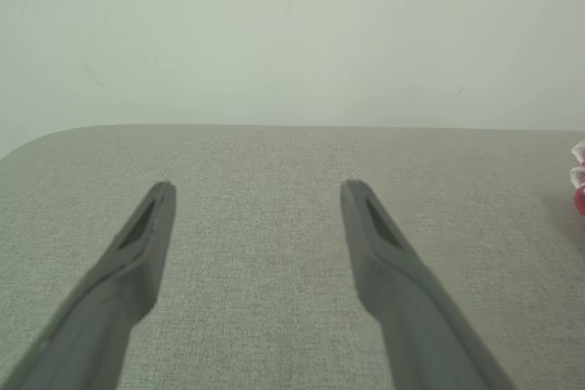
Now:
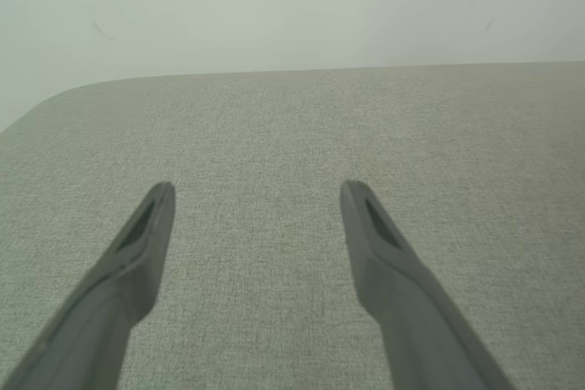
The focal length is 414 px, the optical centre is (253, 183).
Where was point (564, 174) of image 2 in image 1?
[519, 244]
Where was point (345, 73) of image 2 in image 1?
[322, 133]
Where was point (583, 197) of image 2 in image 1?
[536, 268]
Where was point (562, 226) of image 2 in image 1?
[516, 296]
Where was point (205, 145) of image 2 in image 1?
[186, 200]
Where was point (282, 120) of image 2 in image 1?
[261, 179]
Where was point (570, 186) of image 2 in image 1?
[524, 256]
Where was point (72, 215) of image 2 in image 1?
[50, 267]
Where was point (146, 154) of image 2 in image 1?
[127, 206]
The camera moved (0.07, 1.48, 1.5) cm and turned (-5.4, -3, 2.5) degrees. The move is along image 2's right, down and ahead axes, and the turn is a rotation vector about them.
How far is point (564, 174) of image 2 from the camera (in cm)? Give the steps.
Same point in image 1: (519, 244)
Lens distortion: too large to triangulate
Depth ~ 27.2 cm
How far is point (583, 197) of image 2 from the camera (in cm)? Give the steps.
Same point in image 1: (536, 268)
Lens distortion: too large to triangulate
Depth ~ 25.3 cm
